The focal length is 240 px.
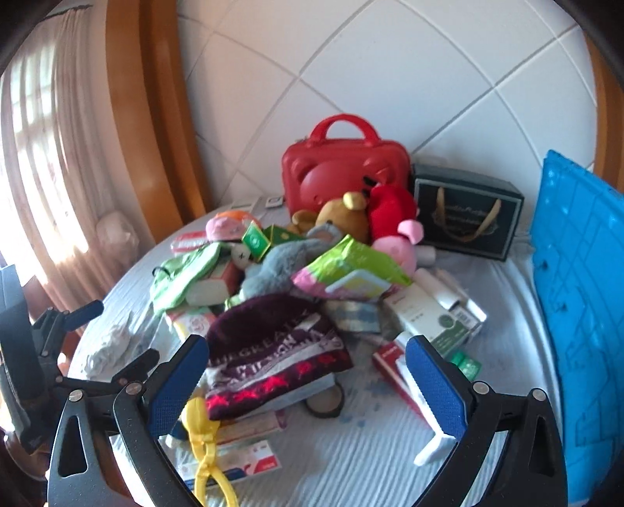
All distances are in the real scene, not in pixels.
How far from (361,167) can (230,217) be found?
300 mm

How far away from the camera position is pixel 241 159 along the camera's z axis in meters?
0.821

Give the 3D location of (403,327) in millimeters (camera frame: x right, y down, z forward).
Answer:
(151, 95, 347)

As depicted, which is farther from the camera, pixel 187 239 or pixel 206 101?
pixel 206 101

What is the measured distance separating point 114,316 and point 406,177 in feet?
2.523

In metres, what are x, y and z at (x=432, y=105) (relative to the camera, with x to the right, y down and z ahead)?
(0.358, -0.458, 0.501)

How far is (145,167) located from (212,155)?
30.8 centimetres

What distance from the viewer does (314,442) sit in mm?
247

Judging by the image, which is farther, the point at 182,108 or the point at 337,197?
the point at 182,108

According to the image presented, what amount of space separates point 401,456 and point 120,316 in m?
0.640

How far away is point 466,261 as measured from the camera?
1.554ft

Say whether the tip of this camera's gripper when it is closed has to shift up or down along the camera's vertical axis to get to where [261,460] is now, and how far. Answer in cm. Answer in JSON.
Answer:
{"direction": "down", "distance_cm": 19.3}

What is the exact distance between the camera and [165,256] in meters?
0.650

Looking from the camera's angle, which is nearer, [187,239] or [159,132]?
[187,239]

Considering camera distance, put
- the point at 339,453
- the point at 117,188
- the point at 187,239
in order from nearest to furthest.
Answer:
the point at 339,453, the point at 187,239, the point at 117,188

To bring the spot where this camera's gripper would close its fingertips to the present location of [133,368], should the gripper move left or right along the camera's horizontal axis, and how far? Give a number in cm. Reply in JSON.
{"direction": "left", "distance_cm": 13.5}

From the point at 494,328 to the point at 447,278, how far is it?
135 millimetres

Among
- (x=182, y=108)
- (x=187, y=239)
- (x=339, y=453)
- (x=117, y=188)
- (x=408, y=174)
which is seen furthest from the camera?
(x=117, y=188)

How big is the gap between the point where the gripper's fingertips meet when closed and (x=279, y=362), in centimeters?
18.2

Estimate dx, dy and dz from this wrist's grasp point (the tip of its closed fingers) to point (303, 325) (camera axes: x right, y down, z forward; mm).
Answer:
(-6, 47, 206)

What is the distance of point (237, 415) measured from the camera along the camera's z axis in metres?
0.241

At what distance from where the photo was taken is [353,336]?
37.1 cm

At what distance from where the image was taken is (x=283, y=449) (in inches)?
9.47

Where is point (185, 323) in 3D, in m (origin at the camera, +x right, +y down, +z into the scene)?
(-0.206, 0.097, 0.367)

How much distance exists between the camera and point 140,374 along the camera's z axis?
0.142 m

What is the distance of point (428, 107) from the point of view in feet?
1.679

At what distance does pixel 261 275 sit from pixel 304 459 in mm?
261
